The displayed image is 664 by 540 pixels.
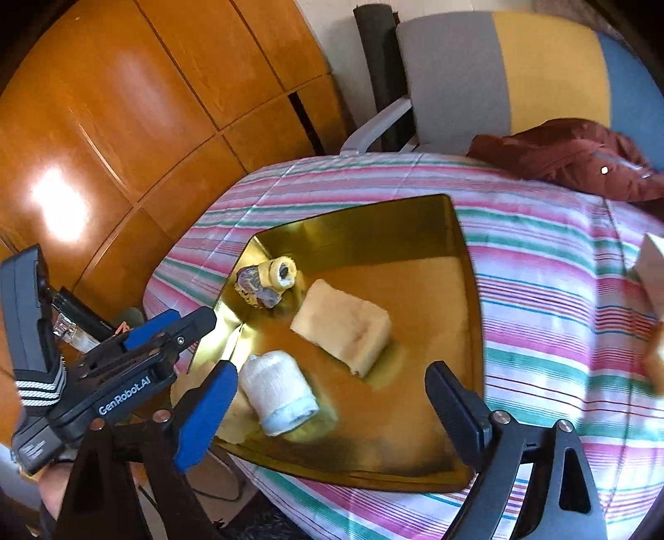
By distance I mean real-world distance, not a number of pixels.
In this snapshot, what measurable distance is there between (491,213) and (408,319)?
181mm

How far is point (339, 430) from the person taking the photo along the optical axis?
0.20 metres

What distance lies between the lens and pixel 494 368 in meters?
0.17

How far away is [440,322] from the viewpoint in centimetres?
22.0

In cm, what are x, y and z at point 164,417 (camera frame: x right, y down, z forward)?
(-5.9, 4.5, 6.9)

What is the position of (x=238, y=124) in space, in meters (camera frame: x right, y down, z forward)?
(-0.346, -0.624, 0.761)

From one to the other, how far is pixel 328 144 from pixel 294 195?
81.9cm

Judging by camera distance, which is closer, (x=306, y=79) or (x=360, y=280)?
(x=360, y=280)

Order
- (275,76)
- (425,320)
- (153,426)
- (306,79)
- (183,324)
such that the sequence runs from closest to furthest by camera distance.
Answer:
(153,426) < (183,324) < (425,320) < (275,76) < (306,79)

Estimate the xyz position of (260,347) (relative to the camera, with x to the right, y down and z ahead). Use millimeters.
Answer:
(-83, 66, 288)

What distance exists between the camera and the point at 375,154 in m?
0.47

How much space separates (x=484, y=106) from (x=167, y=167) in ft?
3.45

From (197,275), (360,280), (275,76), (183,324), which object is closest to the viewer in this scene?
(183,324)

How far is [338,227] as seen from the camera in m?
0.32

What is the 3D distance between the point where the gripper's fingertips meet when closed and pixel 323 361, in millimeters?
122

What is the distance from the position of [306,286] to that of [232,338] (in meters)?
0.12

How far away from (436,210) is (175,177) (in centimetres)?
79.1

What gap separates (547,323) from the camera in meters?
0.17

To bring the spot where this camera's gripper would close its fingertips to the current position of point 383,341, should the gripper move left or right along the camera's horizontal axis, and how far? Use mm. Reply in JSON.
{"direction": "right", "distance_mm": 43}

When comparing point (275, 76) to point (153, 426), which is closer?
point (153, 426)

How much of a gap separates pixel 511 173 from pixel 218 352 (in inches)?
18.90

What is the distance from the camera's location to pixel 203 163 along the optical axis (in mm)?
718

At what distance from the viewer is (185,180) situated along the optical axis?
2.261ft

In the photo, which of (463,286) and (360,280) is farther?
(360,280)

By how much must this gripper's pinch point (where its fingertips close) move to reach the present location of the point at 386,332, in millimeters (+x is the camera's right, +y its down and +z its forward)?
(46, -3, 79)

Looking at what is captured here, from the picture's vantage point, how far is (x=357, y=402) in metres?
0.21

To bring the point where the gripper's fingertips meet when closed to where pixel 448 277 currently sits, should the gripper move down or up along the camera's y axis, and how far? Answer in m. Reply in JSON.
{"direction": "up", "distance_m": 0.051}
